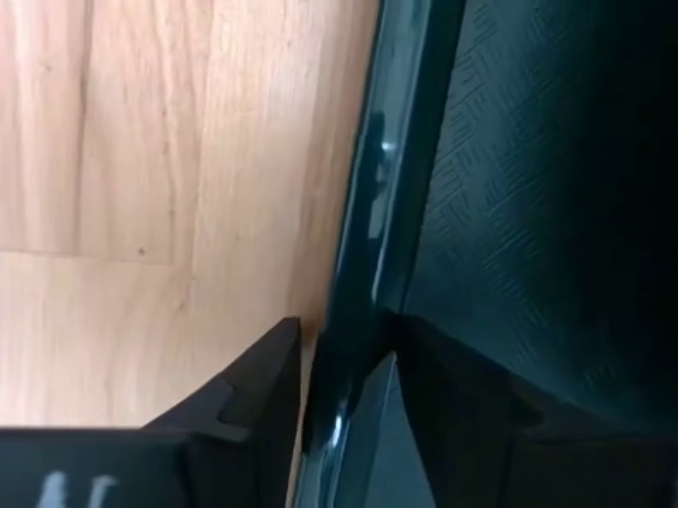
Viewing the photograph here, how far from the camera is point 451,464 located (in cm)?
7.7

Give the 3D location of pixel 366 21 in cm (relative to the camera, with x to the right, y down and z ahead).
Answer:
(0.6, -5.1, 10.0)

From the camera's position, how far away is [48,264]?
0.325 ft

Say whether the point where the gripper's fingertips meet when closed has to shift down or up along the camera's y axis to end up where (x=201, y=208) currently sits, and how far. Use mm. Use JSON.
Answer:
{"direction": "up", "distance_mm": 29}

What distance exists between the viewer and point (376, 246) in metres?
0.10

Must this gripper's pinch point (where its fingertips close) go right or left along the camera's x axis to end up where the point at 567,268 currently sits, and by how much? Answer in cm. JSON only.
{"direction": "right", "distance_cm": 5.1}

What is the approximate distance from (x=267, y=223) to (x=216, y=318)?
0.03 m

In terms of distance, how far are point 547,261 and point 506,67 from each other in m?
0.04

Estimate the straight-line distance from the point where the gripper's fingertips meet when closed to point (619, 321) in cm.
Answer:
6.5

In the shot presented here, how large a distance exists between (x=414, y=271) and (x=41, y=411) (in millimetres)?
96

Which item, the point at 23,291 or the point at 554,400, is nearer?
the point at 554,400

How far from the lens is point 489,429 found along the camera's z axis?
6.4 cm

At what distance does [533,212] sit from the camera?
0.11 m

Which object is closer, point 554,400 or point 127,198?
point 554,400

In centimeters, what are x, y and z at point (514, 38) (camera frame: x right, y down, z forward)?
(3.8, -4.6, 10.0)

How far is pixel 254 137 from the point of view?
101 mm

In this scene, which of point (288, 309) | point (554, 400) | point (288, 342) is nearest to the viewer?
point (554, 400)

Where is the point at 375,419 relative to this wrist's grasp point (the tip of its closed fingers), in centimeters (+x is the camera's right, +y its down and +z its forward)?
(0.7, 2.1, 0.0)

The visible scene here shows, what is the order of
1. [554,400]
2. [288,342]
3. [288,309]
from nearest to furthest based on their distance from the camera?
1. [554,400]
2. [288,342]
3. [288,309]

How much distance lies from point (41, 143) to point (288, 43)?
0.193 feet

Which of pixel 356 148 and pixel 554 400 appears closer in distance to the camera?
pixel 554 400

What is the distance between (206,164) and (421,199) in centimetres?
4.8

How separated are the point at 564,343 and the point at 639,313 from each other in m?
0.02

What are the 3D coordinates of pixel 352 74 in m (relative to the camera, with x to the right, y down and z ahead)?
(0.003, -0.040, 0.102)

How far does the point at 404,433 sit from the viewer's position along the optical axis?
0.371 feet

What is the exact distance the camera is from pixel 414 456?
115 millimetres

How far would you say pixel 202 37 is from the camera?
96mm
